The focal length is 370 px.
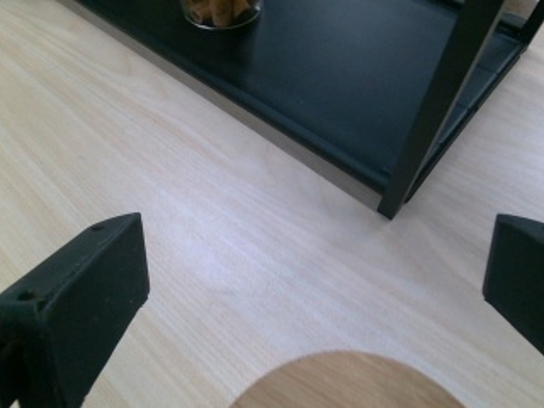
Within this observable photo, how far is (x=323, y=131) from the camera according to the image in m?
0.226

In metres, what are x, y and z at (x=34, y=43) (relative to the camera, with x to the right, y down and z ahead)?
(-0.185, -0.126, 0.292)

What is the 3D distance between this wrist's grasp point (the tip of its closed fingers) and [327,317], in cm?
8.2

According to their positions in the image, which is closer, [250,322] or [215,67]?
[250,322]

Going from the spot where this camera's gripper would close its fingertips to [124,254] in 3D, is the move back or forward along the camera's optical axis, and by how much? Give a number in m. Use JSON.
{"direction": "back", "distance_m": 0.029}

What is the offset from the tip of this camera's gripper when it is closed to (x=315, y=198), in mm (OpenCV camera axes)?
(13, -10, 100)

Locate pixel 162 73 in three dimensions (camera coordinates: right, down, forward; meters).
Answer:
(-0.080, -0.095, 0.270)

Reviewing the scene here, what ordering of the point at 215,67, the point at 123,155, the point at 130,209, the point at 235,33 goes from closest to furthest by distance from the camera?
the point at 130,209, the point at 123,155, the point at 215,67, the point at 235,33

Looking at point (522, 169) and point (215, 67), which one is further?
point (215, 67)

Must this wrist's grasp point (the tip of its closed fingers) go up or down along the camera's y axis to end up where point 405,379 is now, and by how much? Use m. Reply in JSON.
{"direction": "down", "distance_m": 0.034}

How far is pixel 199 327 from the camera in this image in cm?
17.5

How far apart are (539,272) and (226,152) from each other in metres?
0.183

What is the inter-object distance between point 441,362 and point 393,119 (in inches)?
5.59

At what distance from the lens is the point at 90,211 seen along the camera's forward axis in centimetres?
20.9

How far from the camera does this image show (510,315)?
0.277ft

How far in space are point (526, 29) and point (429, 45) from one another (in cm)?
7.4

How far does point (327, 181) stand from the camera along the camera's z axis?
219 mm

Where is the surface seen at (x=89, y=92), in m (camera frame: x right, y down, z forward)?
(-0.128, -0.078, 0.261)

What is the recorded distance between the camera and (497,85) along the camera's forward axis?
0.258 m

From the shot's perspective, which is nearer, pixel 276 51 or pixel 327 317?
pixel 327 317

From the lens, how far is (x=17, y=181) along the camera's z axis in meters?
0.221

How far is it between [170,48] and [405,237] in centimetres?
20.5

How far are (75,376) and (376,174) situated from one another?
0.568 ft

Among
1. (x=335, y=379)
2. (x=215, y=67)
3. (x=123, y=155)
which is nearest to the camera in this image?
(x=335, y=379)

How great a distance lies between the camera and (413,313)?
0.177 meters

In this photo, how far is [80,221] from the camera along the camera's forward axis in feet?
0.674

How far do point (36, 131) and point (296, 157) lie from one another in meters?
0.169
